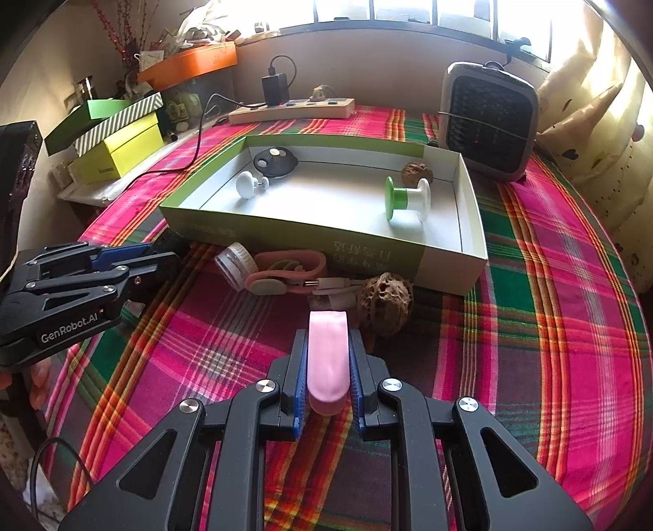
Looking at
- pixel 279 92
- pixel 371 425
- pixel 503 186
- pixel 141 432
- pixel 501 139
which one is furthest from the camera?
pixel 279 92

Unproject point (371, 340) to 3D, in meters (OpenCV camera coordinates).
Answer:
(0.025, 0.035, 0.129)

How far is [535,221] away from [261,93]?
0.672 meters

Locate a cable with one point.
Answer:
(290, 270)

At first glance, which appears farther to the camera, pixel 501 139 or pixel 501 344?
pixel 501 139

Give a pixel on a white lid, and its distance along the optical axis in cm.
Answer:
[237,266], 14.0 cm

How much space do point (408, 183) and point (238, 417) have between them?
212 mm

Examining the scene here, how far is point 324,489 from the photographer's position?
0.082m

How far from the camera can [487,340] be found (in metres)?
0.120

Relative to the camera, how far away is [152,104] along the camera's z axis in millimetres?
344

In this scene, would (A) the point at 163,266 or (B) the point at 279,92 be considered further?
(B) the point at 279,92

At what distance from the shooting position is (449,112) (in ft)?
0.683

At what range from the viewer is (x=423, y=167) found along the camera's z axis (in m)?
0.195

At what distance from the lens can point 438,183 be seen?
0.217 m

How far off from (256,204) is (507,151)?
0.267 metres

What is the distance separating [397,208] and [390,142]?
0.090 m

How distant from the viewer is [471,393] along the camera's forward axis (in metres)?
0.103

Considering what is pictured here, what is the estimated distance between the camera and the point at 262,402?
7.1 cm

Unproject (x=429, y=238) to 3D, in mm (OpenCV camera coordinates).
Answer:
(77, -26, 171)
